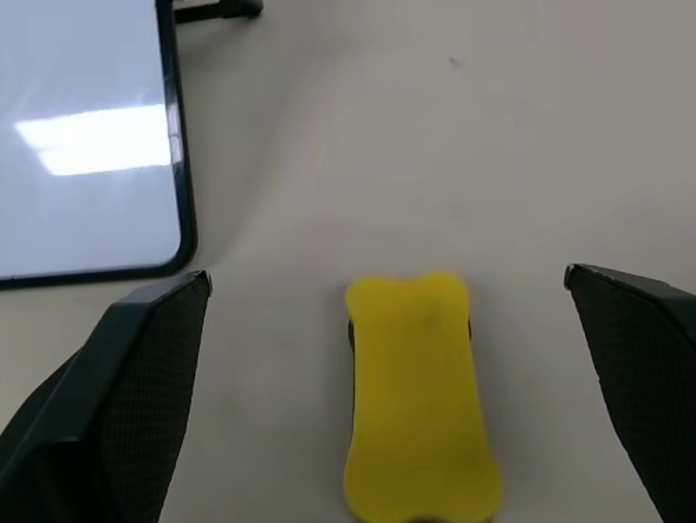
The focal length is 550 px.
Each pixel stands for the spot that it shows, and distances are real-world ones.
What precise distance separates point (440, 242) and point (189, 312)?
11.0 centimetres

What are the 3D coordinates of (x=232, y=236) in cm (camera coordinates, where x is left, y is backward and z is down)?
(4.0, -18.7, -0.9)

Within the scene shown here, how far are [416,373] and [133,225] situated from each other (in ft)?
0.330

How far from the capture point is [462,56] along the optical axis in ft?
0.707

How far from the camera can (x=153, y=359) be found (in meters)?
0.073

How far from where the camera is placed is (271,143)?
0.202m

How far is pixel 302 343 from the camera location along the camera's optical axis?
0.168 m

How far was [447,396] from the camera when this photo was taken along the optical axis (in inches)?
5.77

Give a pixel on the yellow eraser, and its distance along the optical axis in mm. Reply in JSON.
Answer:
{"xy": [420, 398], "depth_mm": 147}

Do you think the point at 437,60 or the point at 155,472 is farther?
the point at 437,60

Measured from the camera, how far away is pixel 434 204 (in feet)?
0.625

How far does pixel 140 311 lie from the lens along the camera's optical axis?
7.4 cm

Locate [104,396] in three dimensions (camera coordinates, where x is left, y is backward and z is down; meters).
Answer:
(0.028, -0.062, 0.015)

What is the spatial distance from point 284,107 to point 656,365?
0.538ft

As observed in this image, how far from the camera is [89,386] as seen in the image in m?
0.063

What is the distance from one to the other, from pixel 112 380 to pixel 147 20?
0.481ft

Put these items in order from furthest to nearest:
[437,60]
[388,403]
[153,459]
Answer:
1. [437,60]
2. [388,403]
3. [153,459]
